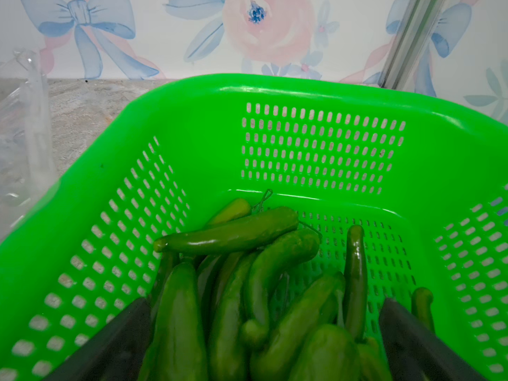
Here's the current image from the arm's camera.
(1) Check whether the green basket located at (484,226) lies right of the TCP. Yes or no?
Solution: Yes
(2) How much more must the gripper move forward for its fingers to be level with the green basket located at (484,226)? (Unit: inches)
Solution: About 2.7 inches
